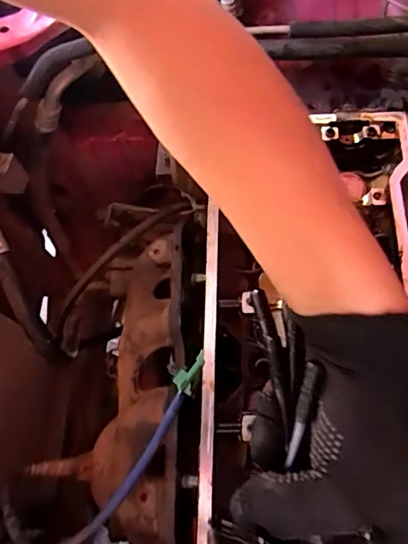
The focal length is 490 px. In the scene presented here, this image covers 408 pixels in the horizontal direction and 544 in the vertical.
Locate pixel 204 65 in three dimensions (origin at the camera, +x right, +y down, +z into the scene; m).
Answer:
(0.000, -0.103, 0.226)

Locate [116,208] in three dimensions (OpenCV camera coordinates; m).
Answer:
(-0.112, -0.089, 0.646)

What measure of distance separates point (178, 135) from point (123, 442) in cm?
34.5

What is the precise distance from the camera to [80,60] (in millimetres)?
499

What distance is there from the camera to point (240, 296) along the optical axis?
1.316 feet

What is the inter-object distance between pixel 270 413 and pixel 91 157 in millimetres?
541

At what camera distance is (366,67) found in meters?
0.566

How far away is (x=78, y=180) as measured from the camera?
0.732 m

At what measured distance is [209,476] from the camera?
364 millimetres

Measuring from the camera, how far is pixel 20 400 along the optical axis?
63.6 cm

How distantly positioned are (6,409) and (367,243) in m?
0.502

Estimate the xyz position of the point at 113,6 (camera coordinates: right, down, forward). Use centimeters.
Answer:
(-4.4, -12.9, 22.0)

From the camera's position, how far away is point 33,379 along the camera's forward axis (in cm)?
66.4

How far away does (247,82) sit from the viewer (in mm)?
223

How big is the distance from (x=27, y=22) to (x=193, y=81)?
0.331 metres

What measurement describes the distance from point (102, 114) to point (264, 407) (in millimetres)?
581

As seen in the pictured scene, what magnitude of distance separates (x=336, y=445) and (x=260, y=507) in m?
0.050

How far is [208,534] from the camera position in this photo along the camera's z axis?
0.348 metres
